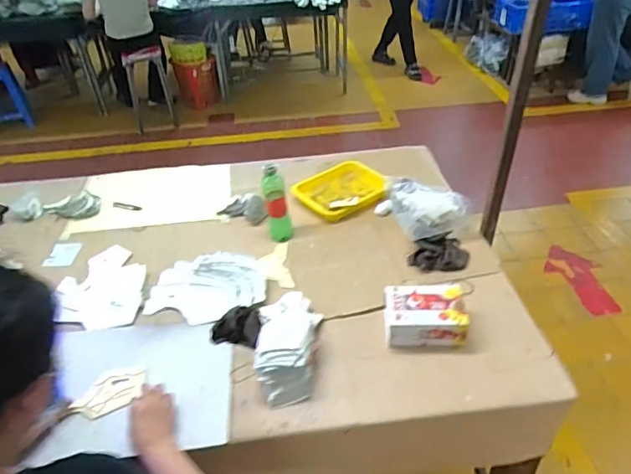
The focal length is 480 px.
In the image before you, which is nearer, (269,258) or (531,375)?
(531,375)

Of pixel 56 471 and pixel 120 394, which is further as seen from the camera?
pixel 120 394

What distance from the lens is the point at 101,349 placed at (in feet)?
3.035

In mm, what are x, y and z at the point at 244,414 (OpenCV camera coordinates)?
(-123, 308, 835)

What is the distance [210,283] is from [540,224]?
1.676 metres

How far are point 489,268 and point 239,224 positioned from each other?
24.27 inches

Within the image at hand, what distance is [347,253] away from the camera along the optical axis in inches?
45.36

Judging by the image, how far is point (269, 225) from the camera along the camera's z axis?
1199 millimetres

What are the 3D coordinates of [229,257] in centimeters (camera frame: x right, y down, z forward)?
(-19.0, 4.5, 106.1)

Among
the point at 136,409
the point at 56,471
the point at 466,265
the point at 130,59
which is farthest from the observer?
the point at 130,59

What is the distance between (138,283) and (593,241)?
1.885 metres

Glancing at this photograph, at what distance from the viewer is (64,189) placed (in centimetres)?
125.7

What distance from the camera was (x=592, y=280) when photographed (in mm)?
1913

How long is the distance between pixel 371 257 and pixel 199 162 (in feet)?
5.813

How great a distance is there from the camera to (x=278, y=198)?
1148 mm

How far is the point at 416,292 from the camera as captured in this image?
0.971 meters

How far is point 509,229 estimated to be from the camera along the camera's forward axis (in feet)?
7.243

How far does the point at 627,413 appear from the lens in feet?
4.875

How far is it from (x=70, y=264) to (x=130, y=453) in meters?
0.488

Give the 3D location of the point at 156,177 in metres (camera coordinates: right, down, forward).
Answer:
(-0.471, -0.177, 1.417)

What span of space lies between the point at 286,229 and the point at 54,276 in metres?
0.534

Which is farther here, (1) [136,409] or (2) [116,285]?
(2) [116,285]

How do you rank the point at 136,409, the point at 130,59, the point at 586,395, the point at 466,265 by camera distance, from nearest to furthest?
1. the point at 136,409
2. the point at 466,265
3. the point at 586,395
4. the point at 130,59
